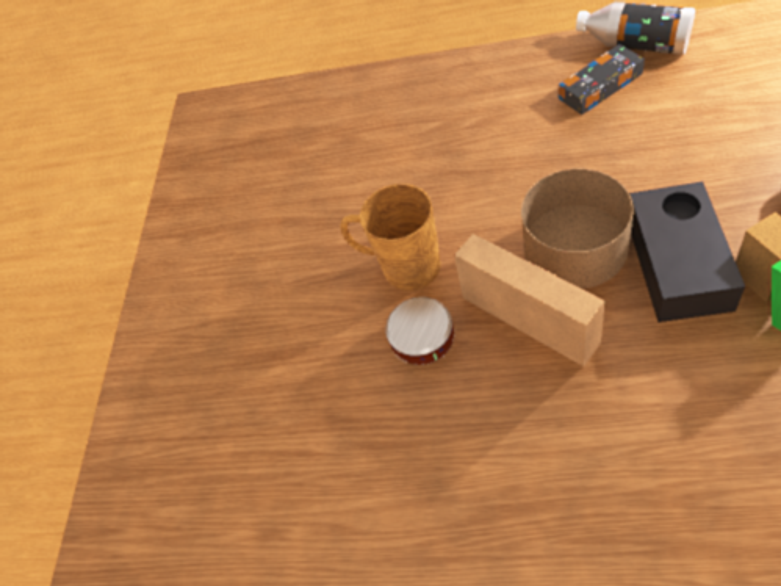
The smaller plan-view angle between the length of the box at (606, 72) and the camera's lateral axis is 34 degrees.
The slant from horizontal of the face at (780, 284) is 89 degrees.
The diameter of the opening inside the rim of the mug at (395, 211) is 0.088 meters.
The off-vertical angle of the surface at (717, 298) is 1 degree.
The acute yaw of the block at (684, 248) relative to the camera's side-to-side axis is 87 degrees.
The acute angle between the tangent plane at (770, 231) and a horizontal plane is 0 degrees.
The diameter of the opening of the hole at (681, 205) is 0.046 meters.
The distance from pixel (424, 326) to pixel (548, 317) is 0.157 meters.
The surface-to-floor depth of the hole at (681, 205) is 0.018 meters.
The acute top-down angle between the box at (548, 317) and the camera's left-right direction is 40 degrees.
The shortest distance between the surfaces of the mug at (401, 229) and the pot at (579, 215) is 0.110 meters.
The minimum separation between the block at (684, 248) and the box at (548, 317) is 0.075 meters.
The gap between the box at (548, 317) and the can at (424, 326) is 0.035 meters.
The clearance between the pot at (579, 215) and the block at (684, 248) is 0.007 meters.
